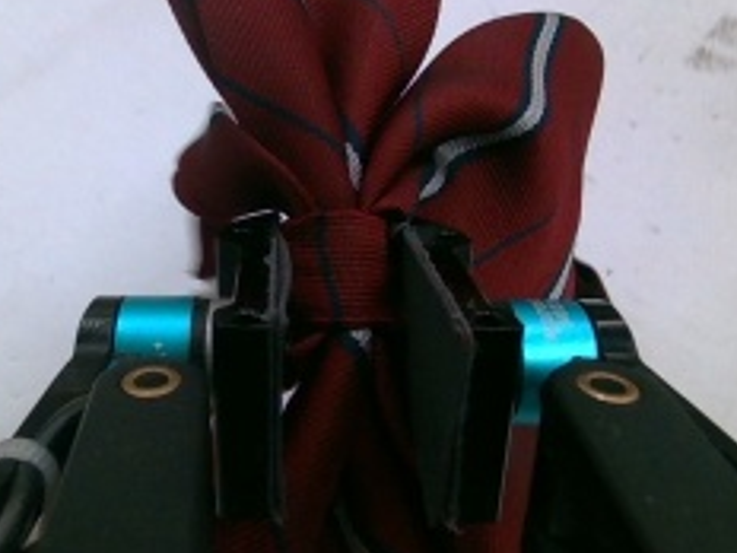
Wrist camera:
**Which is further off, pixel (122, 341) or pixel (106, 259)?**
pixel (106, 259)

**Estimate the distance that separates pixel (122, 341) and pixel (106, 259). I need it in centimeters.**
around 17.3 cm

**At what distance from the camera does pixel (150, 322) appear in centimeters?**
around 8.6 cm

**Is the camera more than 66 cm away from pixel (659, 125)? (yes/no)**
no

